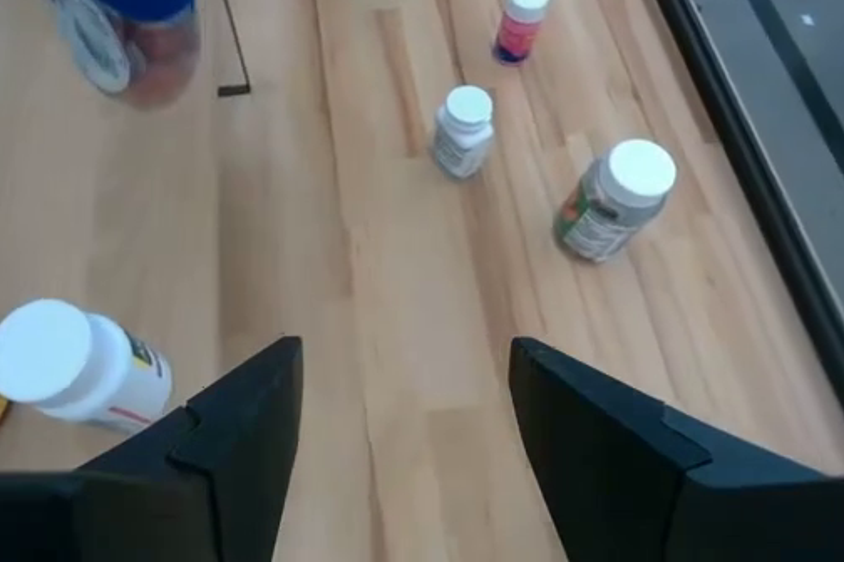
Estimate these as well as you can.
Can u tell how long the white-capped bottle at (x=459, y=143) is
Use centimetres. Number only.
8.8

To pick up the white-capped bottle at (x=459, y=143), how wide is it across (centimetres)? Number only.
5.0

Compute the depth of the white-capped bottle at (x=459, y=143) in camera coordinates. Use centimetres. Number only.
48.0

